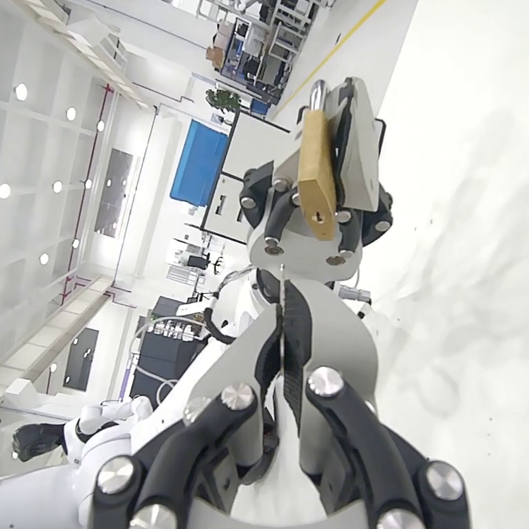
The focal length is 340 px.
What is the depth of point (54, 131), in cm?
450.8
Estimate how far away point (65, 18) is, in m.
3.503
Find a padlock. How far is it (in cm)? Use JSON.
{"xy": [319, 165], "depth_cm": 12.5}
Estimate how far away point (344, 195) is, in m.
0.146
